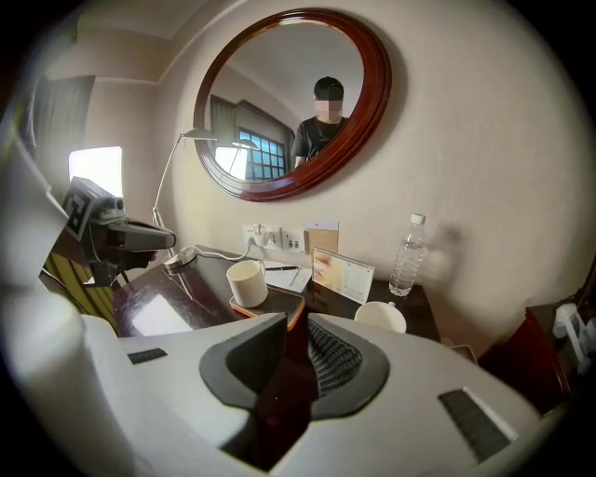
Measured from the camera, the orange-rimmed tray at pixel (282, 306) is 315 millimeters away.
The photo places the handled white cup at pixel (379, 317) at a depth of 214 millimeters.
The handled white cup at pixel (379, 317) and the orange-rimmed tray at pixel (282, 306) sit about 211 millimeters from each other.
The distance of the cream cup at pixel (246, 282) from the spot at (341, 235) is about 288 millimeters.
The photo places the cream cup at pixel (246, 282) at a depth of 285 millimeters.
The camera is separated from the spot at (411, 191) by 288 millimeters.
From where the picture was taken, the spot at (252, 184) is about 444 millimeters away.
